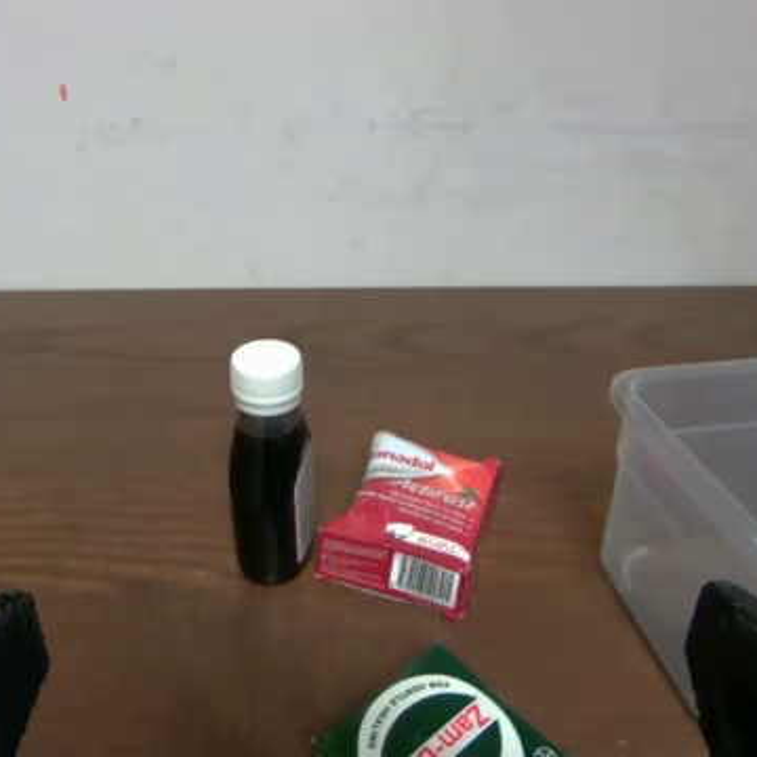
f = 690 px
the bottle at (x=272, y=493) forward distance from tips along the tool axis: 7 inches
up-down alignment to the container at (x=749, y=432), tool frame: down 3 inches
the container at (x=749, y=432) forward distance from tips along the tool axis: 8 inches
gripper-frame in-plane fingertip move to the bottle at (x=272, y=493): left 1 inch, down 4 inches
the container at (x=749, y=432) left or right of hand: right
